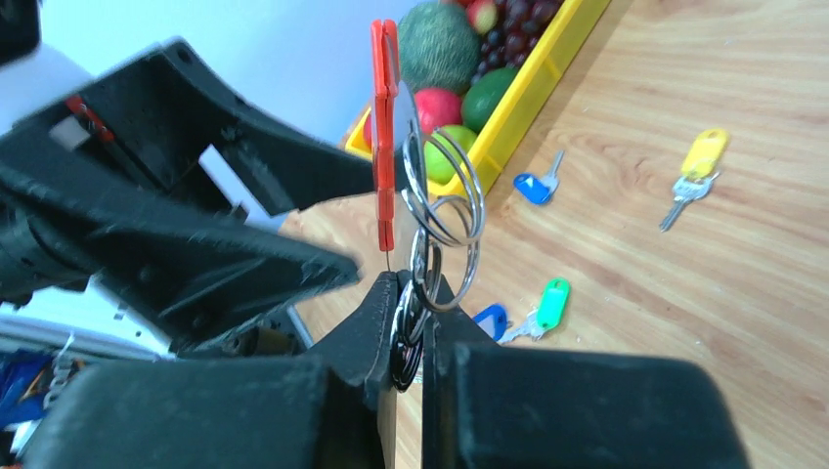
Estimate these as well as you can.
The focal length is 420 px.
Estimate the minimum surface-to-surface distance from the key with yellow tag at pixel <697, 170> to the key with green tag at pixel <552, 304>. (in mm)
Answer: about 85 millimetres
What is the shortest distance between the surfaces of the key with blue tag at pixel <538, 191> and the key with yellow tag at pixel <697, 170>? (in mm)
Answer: about 105 millimetres
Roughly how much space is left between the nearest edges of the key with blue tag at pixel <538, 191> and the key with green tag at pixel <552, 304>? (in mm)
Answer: about 82 millimetres
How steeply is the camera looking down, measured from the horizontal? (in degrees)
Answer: about 41°
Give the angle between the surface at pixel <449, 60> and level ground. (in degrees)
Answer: about 80°
